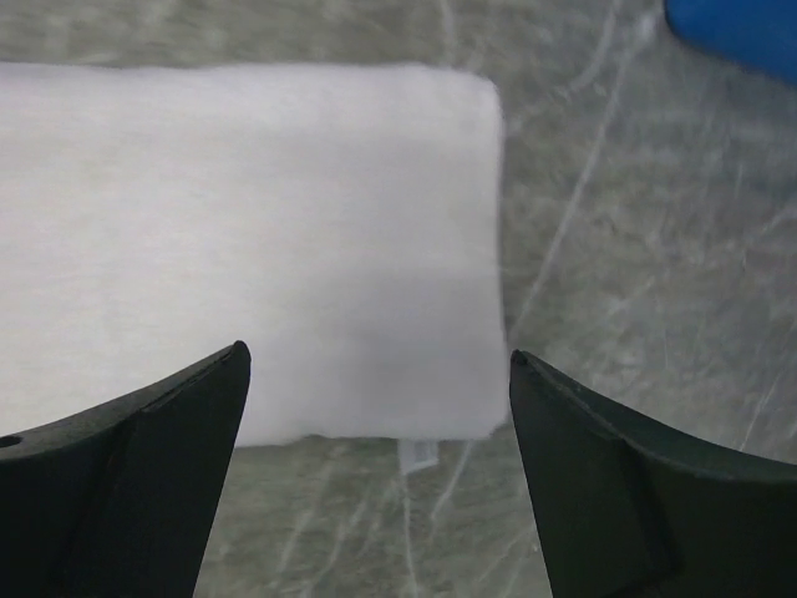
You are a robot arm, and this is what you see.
Q: Is the gripper's aim off the white towel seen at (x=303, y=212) by no more than 1.4 inches? True or false?
A: False
Q: Quick one: lateral offset from the jaws to the label? Answer in inches. Leave out the unit. Positive means right.
A: 0.7
Q: Along the line the hand is pointing, how far ahead of the fingertips does the label lie? Answer in inches. Leave out the unit.
A: 1.6
Q: How far ahead of your fingertips is the white towel, counting only the way the gripper faces? Answer in inches. Leave out the unit.
A: 4.6
